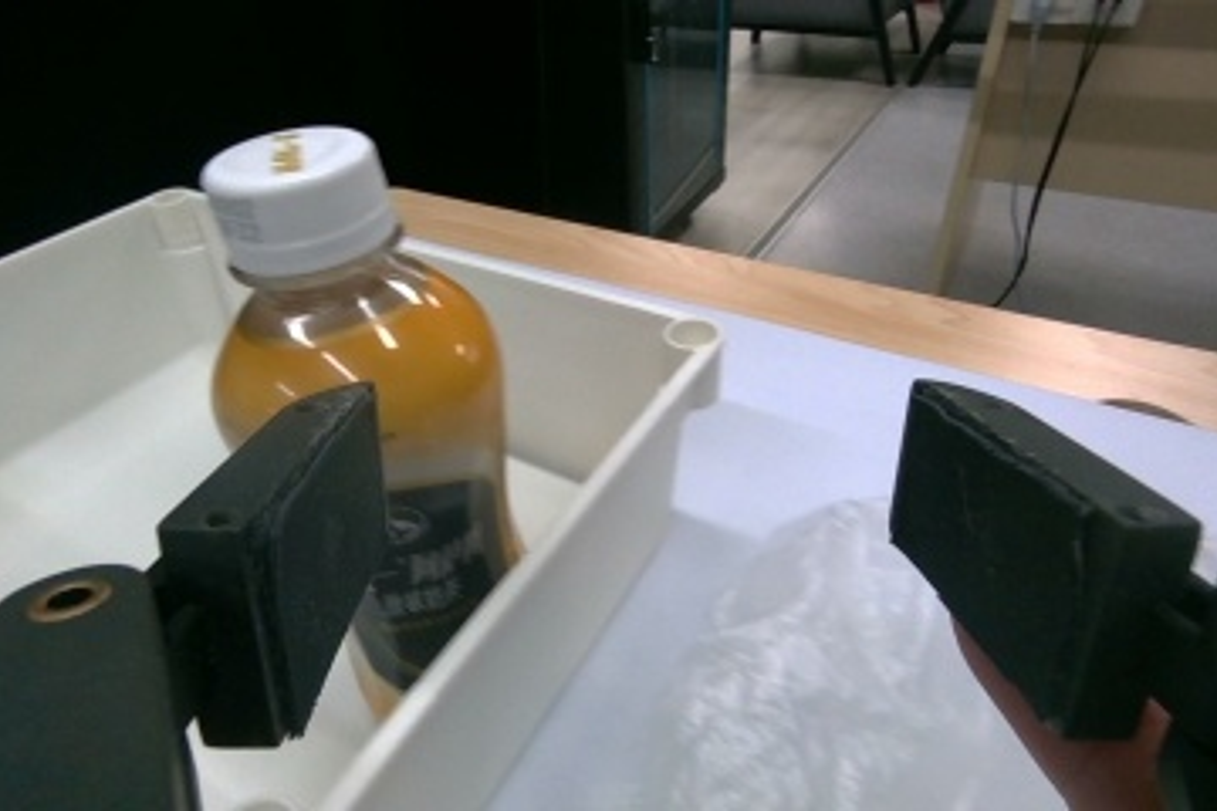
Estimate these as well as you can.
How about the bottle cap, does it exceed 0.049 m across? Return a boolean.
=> False
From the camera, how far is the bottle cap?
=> 0.122 m
